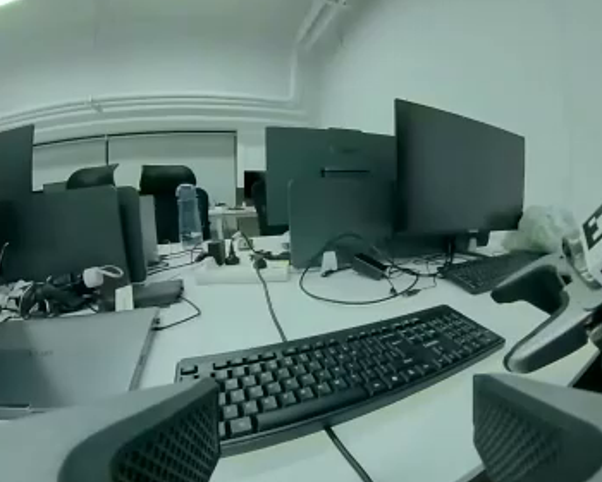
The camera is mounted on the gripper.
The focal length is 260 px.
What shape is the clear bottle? The clear bottle is roughly cylindrical.
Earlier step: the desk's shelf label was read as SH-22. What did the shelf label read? The shelf label read SH-22.
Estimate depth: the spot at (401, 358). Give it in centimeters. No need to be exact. 29
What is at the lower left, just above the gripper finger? It is a closed grey laptop.
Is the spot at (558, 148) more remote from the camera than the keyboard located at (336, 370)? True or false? true
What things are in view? Monitors, keyboards, laptops, bottle, cables, chairs, desks, gripper
